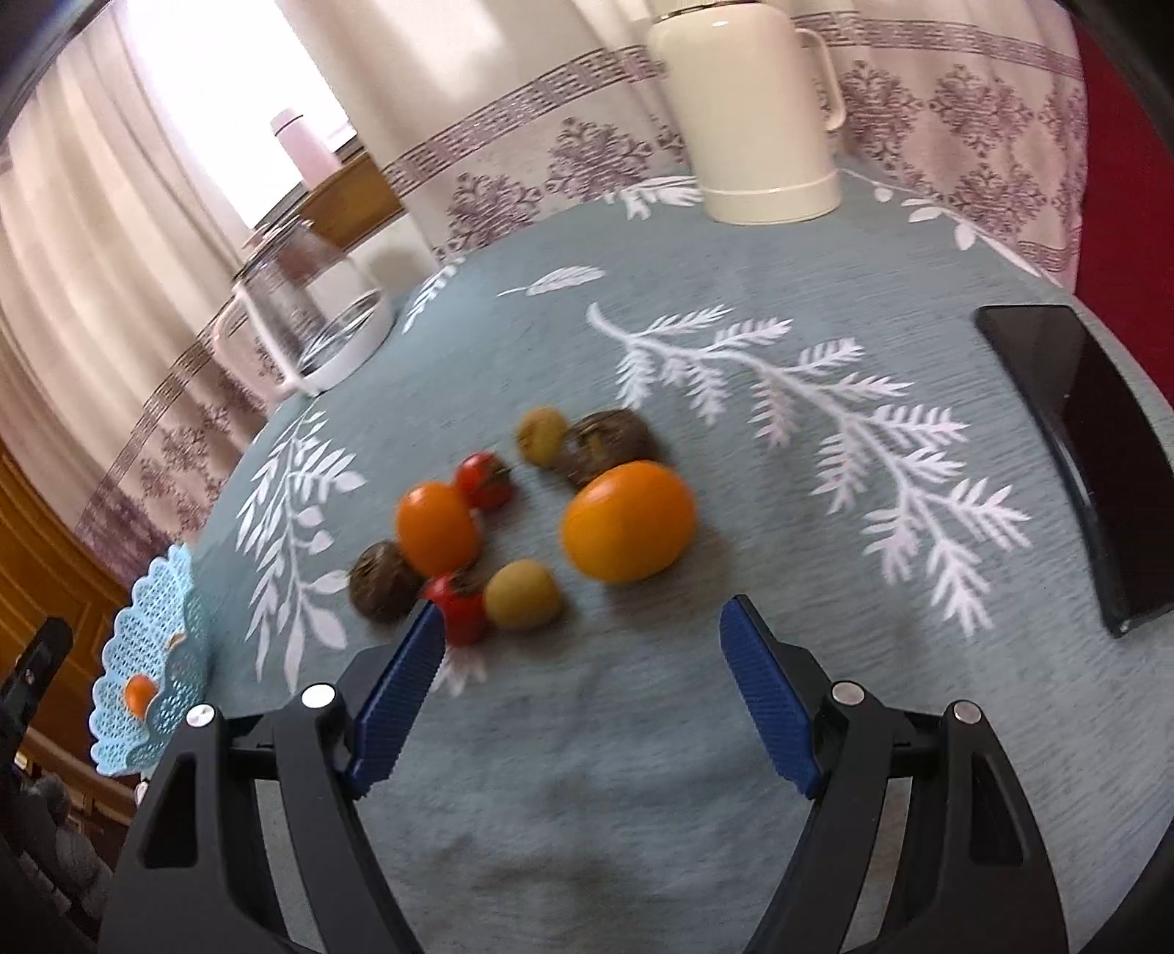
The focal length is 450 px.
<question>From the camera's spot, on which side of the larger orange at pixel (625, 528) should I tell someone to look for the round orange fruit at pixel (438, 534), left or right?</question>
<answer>left</answer>
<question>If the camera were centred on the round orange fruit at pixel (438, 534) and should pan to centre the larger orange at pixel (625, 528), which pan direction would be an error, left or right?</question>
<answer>left</answer>
